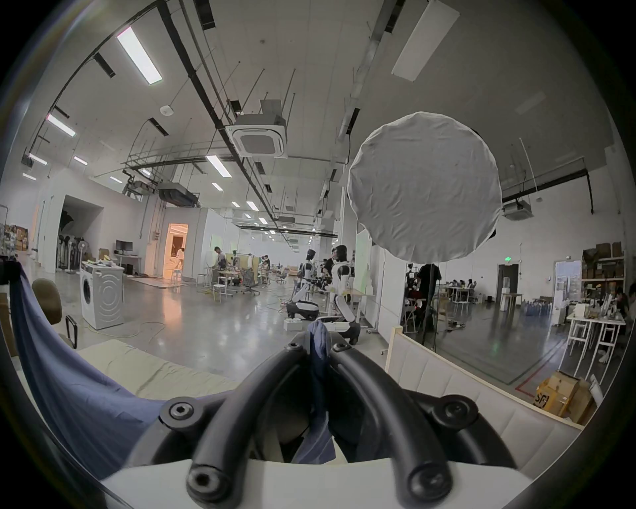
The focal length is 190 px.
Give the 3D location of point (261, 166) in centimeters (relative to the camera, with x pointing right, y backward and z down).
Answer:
(-232.5, -699.7, -363.8)

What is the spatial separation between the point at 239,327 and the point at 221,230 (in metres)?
5.247

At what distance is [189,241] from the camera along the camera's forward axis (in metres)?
6.172

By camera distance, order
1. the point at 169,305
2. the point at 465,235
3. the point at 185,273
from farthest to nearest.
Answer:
the point at 185,273 → the point at 169,305 → the point at 465,235

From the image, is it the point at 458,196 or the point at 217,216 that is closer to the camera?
the point at 458,196

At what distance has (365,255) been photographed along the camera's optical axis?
13.389 feet

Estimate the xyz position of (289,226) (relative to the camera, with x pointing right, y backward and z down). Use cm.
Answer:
(-120.4, -763.4, -117.9)

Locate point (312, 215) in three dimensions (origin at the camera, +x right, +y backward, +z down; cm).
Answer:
(-24.6, -802.1, -171.2)

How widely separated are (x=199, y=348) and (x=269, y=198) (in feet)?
23.059

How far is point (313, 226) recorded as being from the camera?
25.687 ft

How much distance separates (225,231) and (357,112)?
631.2 centimetres

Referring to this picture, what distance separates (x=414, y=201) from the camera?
0.850 metres

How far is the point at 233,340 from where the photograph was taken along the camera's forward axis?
2519mm

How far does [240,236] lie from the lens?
22.846ft

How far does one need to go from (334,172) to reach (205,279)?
6.302m

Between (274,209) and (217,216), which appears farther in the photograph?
(274,209)

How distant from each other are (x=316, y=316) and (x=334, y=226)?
184.72 inches

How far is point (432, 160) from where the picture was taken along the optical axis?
26.88 inches

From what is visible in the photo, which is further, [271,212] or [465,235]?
[271,212]

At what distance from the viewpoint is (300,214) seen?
26.024 feet

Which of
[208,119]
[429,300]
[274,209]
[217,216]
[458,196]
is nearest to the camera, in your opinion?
[458,196]

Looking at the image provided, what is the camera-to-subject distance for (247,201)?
7.229 meters

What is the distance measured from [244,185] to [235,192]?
55.3cm
